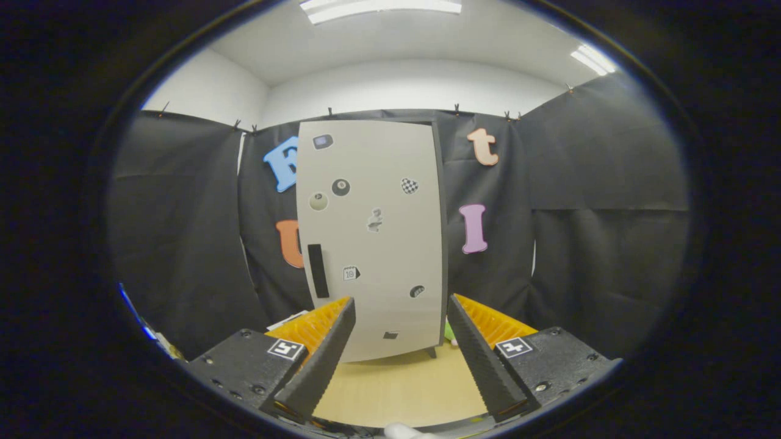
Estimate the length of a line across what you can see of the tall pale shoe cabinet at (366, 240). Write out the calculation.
Actual span ≈ 32.2 cm
Endpoints: (299, 243), (443, 237)
Span in pixels = √((443 - 299)² + (243 - 237)²) = 144 px
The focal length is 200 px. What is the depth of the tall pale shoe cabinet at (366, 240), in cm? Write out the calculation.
Distance from the camera = focal length × actual span / span in pixels = 200 × 32.2 / 144 = 44.7 cm
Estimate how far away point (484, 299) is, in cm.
103.1
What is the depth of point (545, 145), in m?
0.84
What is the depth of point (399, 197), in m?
0.43
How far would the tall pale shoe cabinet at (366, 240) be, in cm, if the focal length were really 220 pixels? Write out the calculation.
Distance from the camera = focal length × actual span / span in pixels = 220 × 32.2 / 144 = 49.2 cm
